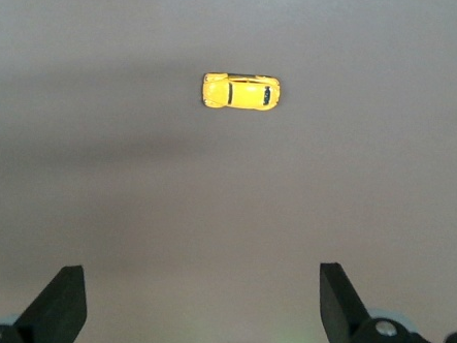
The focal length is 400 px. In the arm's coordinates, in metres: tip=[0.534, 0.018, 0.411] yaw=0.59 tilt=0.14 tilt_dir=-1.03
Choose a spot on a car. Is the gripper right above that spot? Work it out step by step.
Car: pixel (240, 92)
Spot straight below the gripper: (221, 94)
Gap right in the image ~ 0.026 m
Gap up in the image ~ 0.003 m
Image right, in the arm's axes = (cos(yaw), sin(yaw)) = (cos(0.59), sin(0.59)) = (0.831, 0.556)
Image up, in the arm's axes = (-sin(yaw), cos(yaw)) = (-0.556, 0.831)
Move = gap right * image right + gap up * image up = 0.026 * (0.831, 0.556) + 0.003 * (-0.556, 0.831) = (0.020, 0.017) m
New position = tip + move = (0.534, 0.018) + (0.020, 0.017) = (0.554, 0.035) m
Length of the move = sqrt(0.020**2 + 0.017**2) = 0.026 m
Lined up (within 0.02 m)? 0.026 >= 0.02, so no
